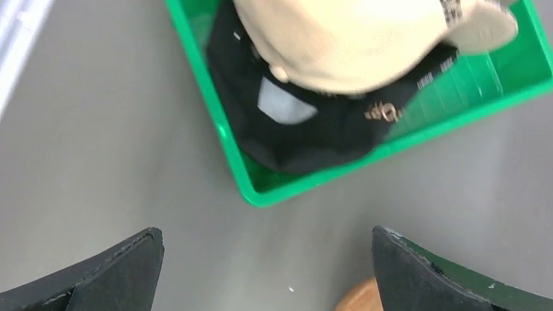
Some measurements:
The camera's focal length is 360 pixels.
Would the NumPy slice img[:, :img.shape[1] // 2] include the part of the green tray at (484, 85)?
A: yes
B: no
B
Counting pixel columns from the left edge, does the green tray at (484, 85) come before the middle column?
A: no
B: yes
A
